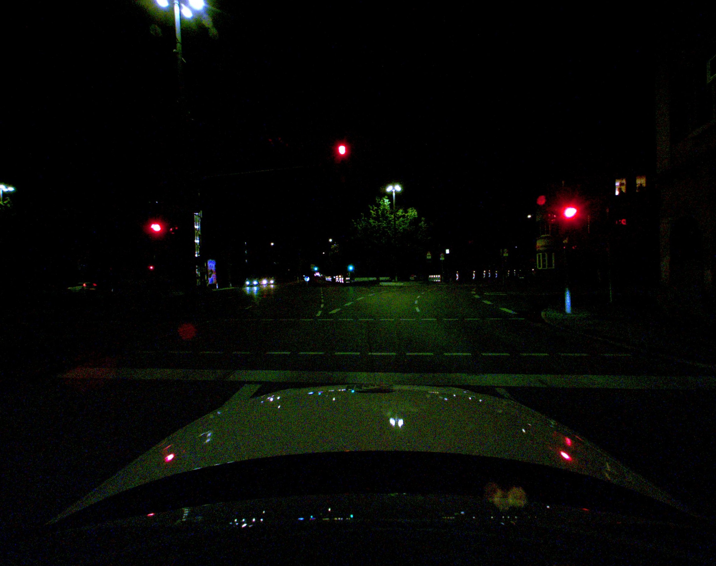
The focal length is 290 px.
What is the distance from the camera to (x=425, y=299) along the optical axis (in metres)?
16.0

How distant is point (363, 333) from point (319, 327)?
5.16 ft

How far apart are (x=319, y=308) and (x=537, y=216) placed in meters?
26.6

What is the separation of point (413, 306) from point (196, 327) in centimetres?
851

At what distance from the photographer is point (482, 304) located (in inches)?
517

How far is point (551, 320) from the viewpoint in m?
8.72

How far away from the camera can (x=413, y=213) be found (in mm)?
41660

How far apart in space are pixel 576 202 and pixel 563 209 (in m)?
1.18

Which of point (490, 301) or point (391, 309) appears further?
point (490, 301)

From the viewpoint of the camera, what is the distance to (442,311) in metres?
11.2

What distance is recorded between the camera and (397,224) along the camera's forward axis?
42330 mm

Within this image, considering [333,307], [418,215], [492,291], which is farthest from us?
[418,215]

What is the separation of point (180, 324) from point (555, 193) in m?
12.9

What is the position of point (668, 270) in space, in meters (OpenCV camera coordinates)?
(8.79, -0.35, 8.06)

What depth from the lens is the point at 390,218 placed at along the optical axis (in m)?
40.7

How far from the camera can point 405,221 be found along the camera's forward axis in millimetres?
42401

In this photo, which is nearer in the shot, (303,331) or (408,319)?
(303,331)

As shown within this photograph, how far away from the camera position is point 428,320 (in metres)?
9.49

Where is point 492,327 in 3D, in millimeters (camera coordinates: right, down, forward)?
(3643, 1195, 7909)

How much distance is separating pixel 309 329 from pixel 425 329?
3.21 meters

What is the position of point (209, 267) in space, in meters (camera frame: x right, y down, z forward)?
(-20.59, -2.12, 41.31)

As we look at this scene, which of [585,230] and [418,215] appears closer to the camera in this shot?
[585,230]

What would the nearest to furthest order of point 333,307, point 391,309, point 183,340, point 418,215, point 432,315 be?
point 183,340
point 432,315
point 391,309
point 333,307
point 418,215
